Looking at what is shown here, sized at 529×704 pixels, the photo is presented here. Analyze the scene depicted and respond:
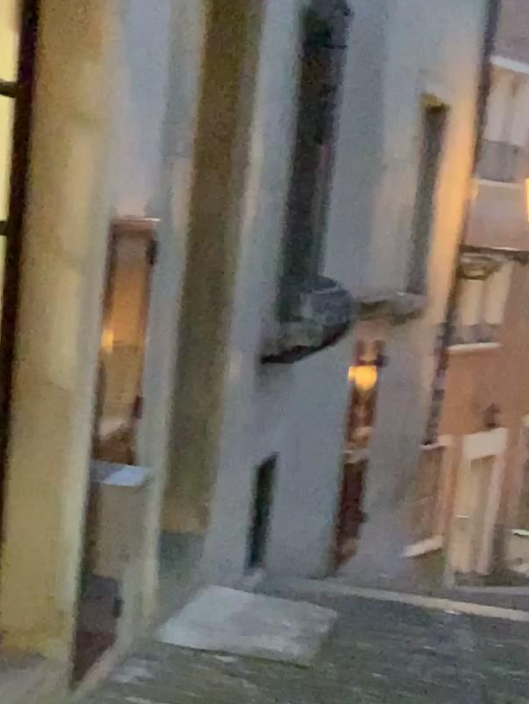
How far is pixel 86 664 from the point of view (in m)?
4.19

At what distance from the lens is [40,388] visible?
404cm

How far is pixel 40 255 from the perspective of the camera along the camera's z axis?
404 cm

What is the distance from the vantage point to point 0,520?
4.08 metres

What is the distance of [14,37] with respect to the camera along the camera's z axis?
4.03 meters
